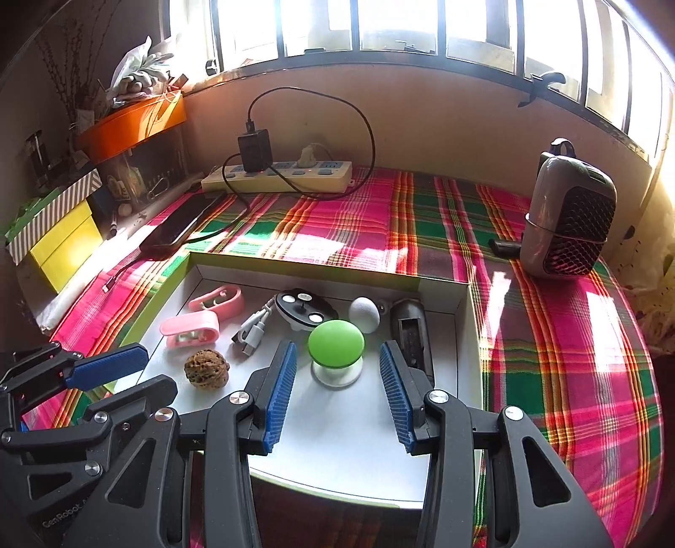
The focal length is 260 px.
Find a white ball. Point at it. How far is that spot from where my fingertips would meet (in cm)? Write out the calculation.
Where the fingertips would meet: at (337, 354), depth ≈ 12.9 cm
White ball: at (364, 315), depth ≈ 17.4 cm
Forward = object depth − fingertip depth = 17.4 − 12.9 = 4.5 cm
Right of the fingertips ≈ 1.8 cm
Down from the fingertips ≈ -1.5 cm
Total distance = √(forward² + right² + down²) = √(4.5² + 1.8² + (-1.5)²) = 5.1 cm
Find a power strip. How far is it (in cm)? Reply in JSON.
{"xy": [327, 175], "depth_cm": 34.6}
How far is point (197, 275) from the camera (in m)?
0.228
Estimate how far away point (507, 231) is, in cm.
28.6
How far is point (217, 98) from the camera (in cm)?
39.4
